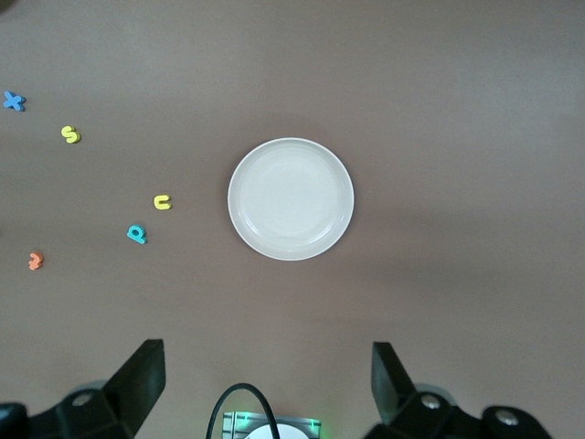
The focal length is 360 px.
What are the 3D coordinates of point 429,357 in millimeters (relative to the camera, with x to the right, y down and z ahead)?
(249, 253, 653)

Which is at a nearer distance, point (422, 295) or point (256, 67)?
point (256, 67)

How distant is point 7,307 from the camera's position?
0.64m

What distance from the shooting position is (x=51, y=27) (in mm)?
512

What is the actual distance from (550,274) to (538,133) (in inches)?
9.80

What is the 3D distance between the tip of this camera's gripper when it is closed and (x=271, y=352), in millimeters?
528

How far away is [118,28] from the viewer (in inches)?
20.18

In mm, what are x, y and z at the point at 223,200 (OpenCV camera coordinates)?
(-117, -33, 582)

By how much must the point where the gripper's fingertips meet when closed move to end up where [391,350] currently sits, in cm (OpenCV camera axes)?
(4.8, -1.0, -2.8)

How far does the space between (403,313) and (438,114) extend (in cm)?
34.2

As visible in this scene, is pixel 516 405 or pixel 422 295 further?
pixel 516 405

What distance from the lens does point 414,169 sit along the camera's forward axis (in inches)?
22.33

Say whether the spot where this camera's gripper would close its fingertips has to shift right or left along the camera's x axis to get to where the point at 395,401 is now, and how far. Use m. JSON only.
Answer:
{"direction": "right", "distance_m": 0.044}

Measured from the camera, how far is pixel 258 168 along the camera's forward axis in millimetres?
561

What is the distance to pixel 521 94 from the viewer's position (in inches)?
21.10

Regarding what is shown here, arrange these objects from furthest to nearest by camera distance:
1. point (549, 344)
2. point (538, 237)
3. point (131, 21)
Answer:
point (549, 344) > point (538, 237) > point (131, 21)

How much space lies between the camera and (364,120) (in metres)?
0.55

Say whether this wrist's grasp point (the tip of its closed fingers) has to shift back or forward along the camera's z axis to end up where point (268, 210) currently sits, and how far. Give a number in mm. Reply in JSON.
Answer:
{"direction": "forward", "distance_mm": 418}

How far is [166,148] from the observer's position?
0.56m

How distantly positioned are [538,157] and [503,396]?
450 millimetres

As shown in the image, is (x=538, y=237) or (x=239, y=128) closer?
(x=239, y=128)

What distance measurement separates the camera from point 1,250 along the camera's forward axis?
606mm

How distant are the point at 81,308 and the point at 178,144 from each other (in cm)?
35.4

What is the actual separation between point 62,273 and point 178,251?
8.43 inches

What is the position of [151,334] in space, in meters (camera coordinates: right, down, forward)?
(-0.265, 0.209, 0.649)

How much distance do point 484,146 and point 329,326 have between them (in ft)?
1.31

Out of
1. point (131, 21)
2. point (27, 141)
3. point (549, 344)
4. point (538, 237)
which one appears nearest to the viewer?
point (131, 21)
